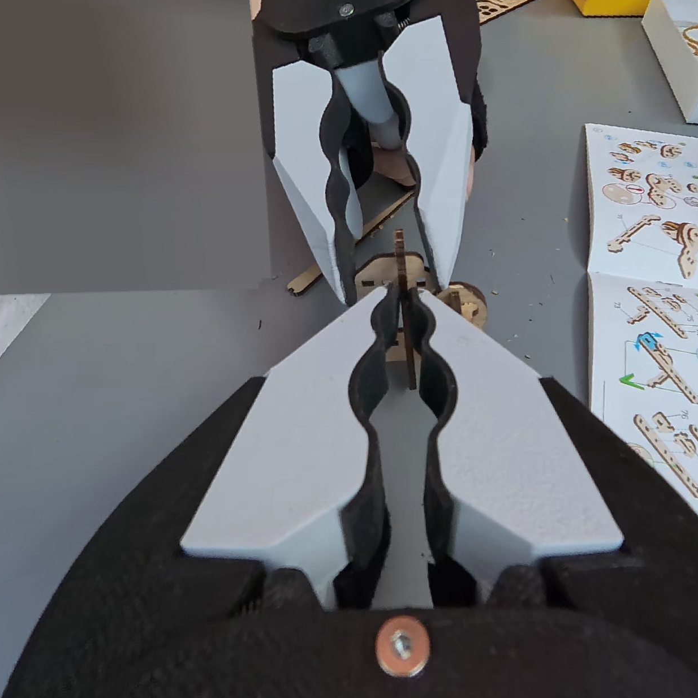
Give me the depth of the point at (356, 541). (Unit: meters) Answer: 0.075 m
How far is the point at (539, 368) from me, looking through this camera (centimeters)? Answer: 19.4 cm
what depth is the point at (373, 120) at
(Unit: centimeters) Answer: 20.9 cm
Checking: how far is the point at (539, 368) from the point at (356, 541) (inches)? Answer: 5.8 in
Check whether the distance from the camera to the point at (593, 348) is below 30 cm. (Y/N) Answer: Y
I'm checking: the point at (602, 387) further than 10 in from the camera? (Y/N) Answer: N
